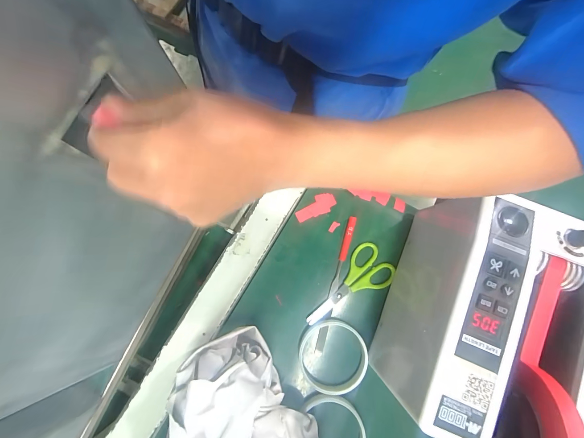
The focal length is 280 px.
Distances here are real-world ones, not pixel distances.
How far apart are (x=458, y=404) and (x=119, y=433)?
14.59 inches

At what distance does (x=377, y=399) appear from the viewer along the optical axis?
14.24 inches

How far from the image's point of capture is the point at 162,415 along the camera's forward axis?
336mm

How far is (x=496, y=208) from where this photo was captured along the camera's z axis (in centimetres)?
23.8

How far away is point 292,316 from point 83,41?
0.33m

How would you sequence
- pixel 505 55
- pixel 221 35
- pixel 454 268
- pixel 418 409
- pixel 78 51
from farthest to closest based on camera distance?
pixel 221 35 → pixel 454 268 → pixel 418 409 → pixel 505 55 → pixel 78 51

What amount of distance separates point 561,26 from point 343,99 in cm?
19.6

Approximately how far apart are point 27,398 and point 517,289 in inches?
16.29

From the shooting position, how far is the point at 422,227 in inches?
13.58

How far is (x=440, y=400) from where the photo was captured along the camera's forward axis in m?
0.21

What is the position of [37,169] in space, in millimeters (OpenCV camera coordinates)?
(-144, -28, 157)

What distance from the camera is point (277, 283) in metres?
0.37

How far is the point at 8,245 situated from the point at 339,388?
340 mm

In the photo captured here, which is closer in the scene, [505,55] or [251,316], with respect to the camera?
[505,55]

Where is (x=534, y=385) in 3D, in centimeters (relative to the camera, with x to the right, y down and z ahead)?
(18.5, 12.7, 21.1)

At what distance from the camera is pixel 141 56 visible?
0.612 feet

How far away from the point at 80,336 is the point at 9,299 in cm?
10.2

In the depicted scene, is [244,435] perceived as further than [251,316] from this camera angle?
No

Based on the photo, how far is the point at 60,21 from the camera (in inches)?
5.37

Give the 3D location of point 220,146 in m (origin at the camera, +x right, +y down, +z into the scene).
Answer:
(-0.033, -0.034, 0.129)

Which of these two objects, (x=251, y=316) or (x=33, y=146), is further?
(x=251, y=316)

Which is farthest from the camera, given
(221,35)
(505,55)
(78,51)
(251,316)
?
(251,316)

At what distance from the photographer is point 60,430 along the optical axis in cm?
28.9
